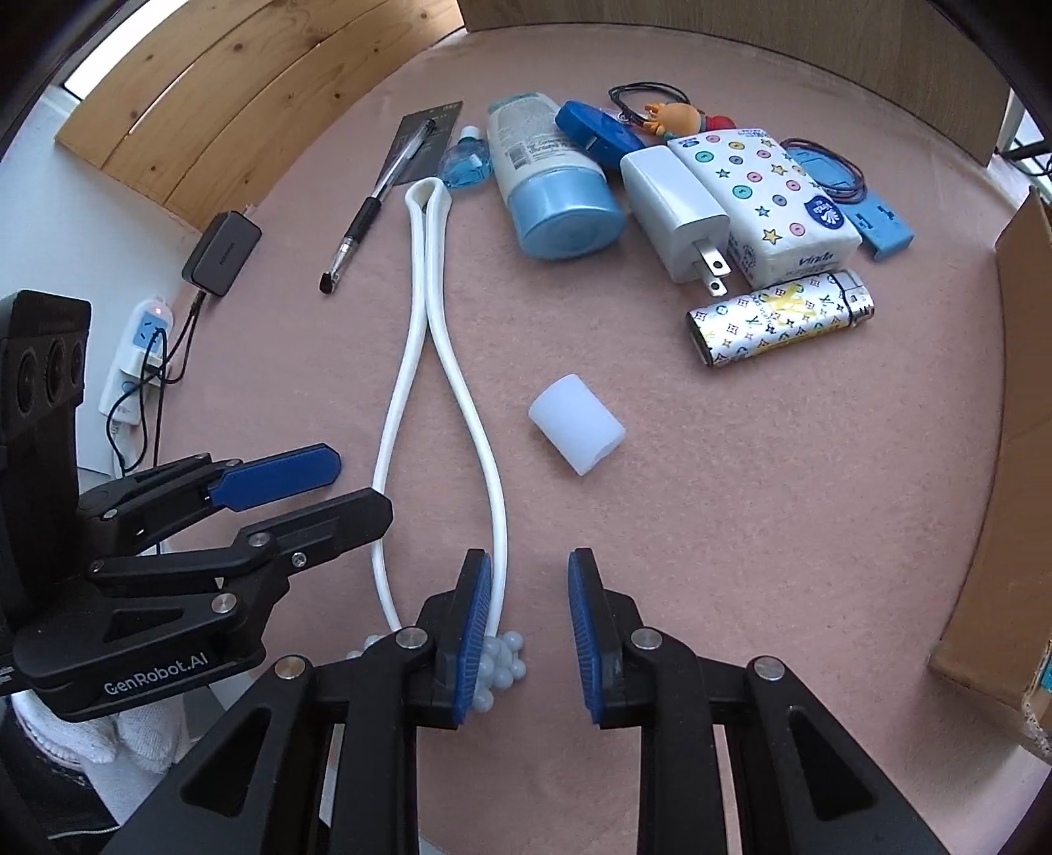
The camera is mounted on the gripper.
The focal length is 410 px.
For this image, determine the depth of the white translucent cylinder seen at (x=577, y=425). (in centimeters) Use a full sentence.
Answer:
The white translucent cylinder seen at (x=577, y=425) appears at a camera distance of 12.8 cm.
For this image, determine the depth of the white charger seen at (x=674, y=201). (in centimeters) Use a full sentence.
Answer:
The white charger seen at (x=674, y=201) appears at a camera distance of 11.0 cm.
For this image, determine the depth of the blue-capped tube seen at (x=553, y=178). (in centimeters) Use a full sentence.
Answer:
The blue-capped tube seen at (x=553, y=178) appears at a camera distance of 13.3 cm.
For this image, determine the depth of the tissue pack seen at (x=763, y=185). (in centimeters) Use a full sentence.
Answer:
The tissue pack seen at (x=763, y=185) appears at a camera distance of 10.8 cm.
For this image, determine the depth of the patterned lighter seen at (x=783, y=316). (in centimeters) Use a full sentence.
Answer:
The patterned lighter seen at (x=783, y=316) appears at a camera distance of 11.5 cm.
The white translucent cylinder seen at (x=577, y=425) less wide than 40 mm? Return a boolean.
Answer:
True
